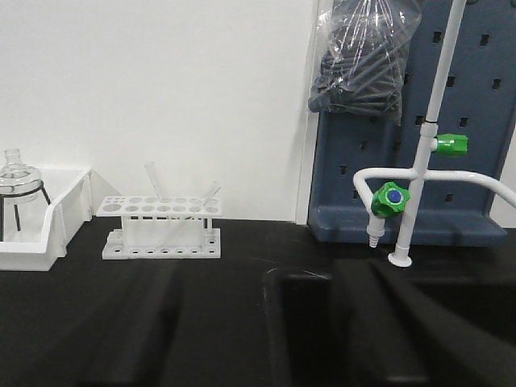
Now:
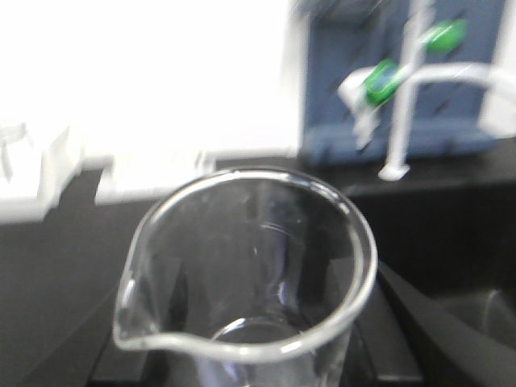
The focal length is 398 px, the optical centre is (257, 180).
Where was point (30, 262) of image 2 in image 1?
[29, 321]
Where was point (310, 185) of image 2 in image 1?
moved
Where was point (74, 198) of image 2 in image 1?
[80, 251]
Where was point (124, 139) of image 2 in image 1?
[137, 192]
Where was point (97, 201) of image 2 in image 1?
[104, 256]
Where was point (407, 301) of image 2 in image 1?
on the gripper
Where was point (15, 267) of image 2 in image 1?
[14, 324]
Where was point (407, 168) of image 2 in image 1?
[413, 256]
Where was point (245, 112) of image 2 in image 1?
[258, 179]
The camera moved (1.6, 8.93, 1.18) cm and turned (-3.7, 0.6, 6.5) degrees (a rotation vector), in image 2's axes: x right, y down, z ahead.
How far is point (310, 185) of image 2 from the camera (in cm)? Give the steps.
Match in image 1: it moved, so can't triangulate
Estimated depth ~ 12.1 cm
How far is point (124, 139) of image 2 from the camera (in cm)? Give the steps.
Match in image 1: (137, 192)
Lens distortion: small
Corrected for the turn = (137, 192) rotated by (3.7, -0.6, -6.5) degrees = (133, 180)
Parallax in y = 180 - 139 = 41 px
Pixels from centre = 180 - 180 = 0 px
Depth = (focal length * move down - pixels from centre * move ahead) / parallax = (398 * 8.93 - 0 * 1.18) / 41 = (3554.14 - 0) / 41 = 3554.14 / 41 = 86.7 cm
